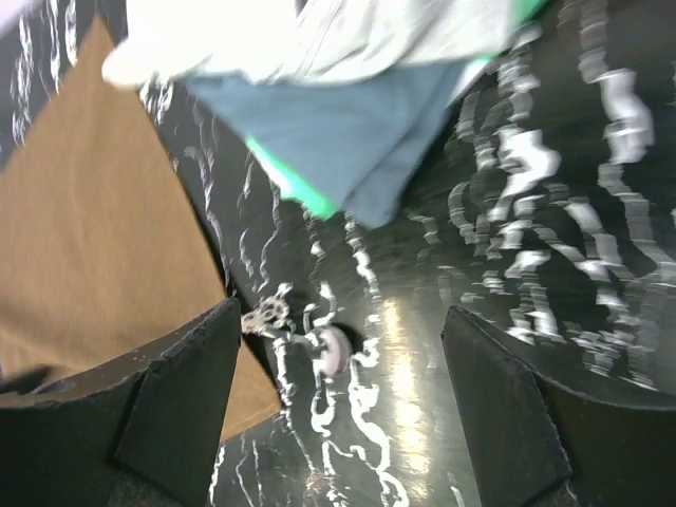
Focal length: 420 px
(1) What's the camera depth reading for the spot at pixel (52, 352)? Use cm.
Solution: 52.6 centimeters
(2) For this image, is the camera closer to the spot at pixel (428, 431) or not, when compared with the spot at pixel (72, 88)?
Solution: yes
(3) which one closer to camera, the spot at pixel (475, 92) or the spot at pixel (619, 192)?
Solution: the spot at pixel (619, 192)
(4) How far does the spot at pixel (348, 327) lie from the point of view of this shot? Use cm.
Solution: 31.7 centimeters
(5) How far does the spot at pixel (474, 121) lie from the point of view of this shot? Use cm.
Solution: 26.8 centimeters
